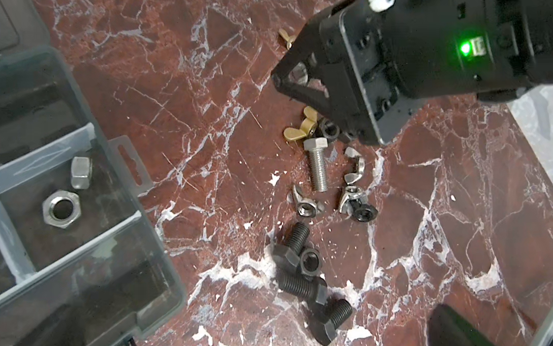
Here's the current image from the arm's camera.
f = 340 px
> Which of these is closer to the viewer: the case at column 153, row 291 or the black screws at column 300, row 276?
the case
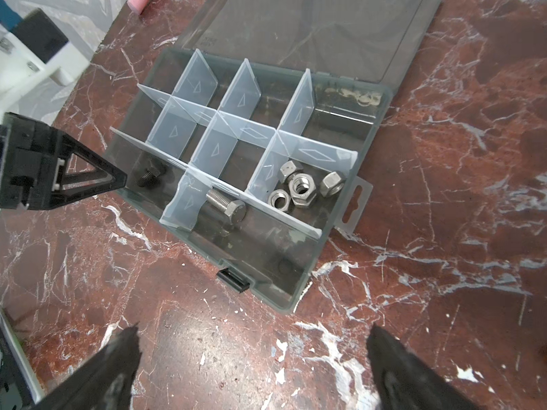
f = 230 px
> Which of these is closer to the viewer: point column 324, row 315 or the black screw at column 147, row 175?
point column 324, row 315
